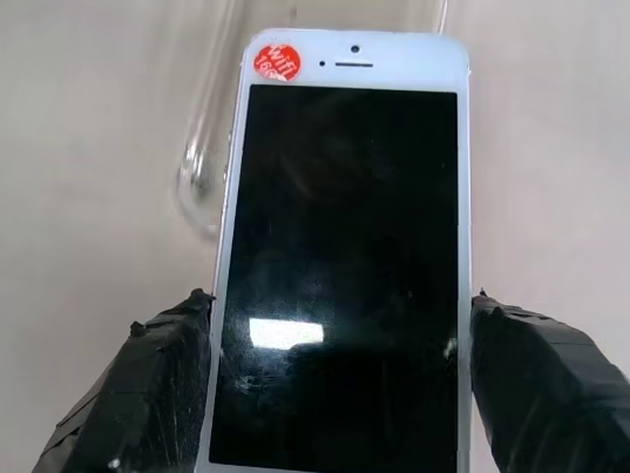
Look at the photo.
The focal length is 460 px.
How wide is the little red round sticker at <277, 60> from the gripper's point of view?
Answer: Approx. 1.1 centimeters.
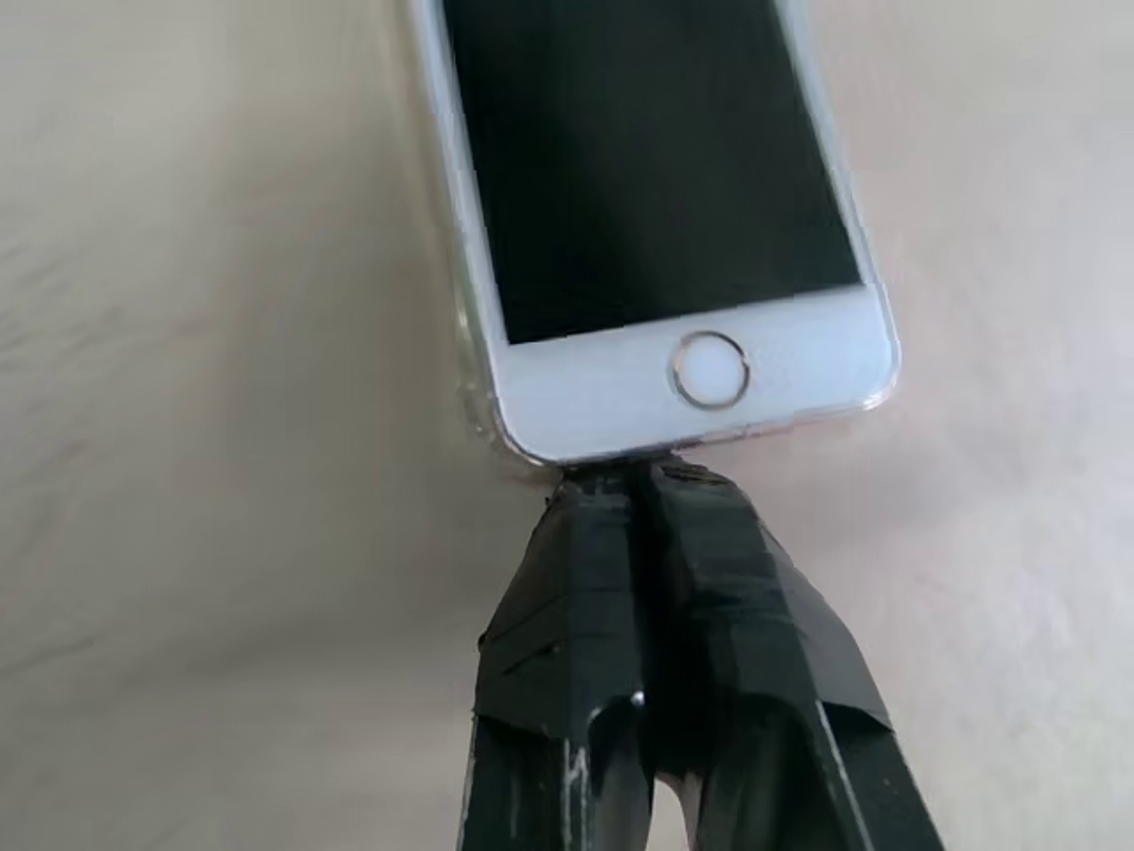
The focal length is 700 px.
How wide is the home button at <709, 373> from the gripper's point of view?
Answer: Approx. 1.1 centimeters.
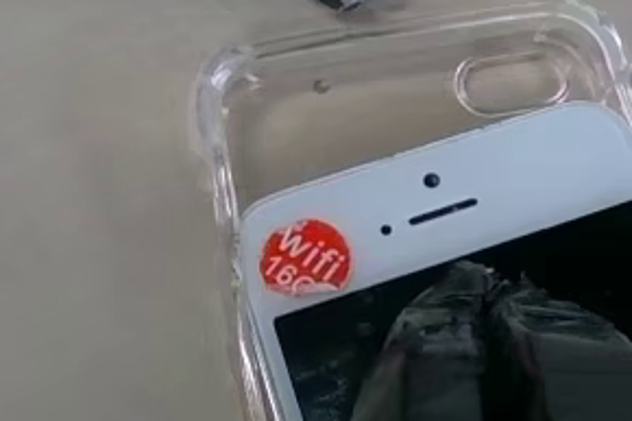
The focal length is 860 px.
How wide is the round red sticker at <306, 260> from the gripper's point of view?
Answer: Approx. 1.1 centimeters.
